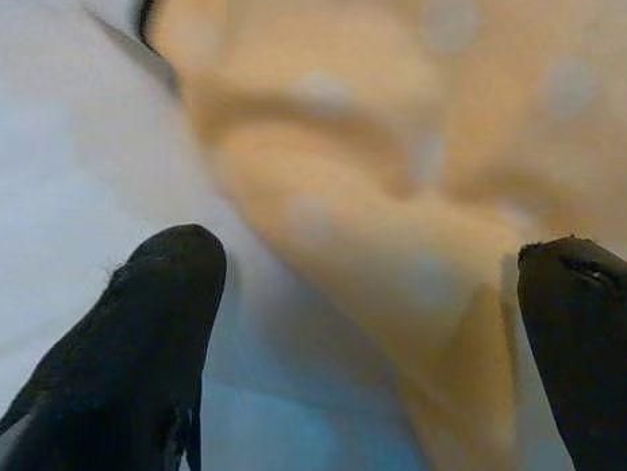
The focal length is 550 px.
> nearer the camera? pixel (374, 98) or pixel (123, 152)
Pixel (374, 98)
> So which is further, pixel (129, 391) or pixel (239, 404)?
Pixel (239, 404)
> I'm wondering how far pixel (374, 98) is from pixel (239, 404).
6.9 cm
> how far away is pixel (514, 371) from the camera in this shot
10.6 cm
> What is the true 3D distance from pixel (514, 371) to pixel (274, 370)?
4.8 cm
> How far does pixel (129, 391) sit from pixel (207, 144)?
5.9 cm
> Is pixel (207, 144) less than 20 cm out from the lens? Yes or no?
Yes
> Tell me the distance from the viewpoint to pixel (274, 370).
11.8 cm
